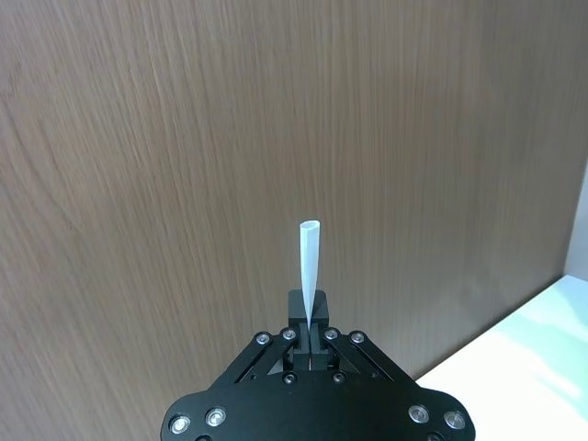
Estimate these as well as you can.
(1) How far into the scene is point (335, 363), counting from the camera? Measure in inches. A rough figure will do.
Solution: I'd estimate 6 inches.
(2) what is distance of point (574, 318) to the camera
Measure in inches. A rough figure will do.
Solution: About 21 inches from the camera.
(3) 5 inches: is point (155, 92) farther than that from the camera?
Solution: yes
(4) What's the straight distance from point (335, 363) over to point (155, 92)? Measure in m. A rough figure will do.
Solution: Best guess: 0.17 meters.
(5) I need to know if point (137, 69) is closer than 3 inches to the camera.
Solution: no
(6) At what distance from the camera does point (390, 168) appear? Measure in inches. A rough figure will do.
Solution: That's 13 inches.
